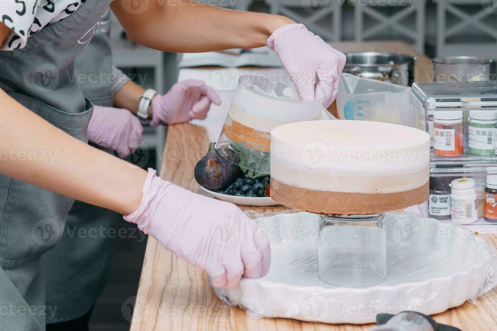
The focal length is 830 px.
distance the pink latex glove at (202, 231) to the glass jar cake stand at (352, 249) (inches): 7.5
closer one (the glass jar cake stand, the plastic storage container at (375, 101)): glass jar cake stand
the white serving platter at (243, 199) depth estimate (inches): 48.9
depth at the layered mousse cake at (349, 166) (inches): 35.5
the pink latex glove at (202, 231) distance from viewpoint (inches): 36.2
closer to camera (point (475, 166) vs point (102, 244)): point (475, 166)
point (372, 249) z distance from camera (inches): 38.6
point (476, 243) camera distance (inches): 39.6
